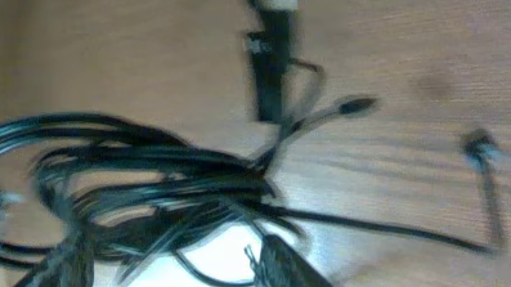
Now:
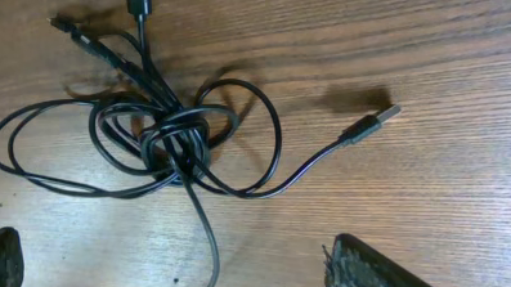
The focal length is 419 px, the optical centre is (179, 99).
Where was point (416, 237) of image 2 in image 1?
out of view
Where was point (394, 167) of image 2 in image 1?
out of view
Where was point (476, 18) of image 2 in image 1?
out of view
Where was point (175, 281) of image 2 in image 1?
out of view
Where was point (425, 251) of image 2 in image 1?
out of view
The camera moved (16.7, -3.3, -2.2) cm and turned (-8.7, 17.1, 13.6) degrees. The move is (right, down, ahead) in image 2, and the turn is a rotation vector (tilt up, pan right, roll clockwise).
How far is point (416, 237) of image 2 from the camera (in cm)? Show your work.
Match in image 1: out of view, so can't triangulate
Depth by eye ~ 23.4 cm
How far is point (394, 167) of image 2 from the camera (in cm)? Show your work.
Match in image 1: out of view, so can't triangulate
Depth by eye ~ 22.6 cm
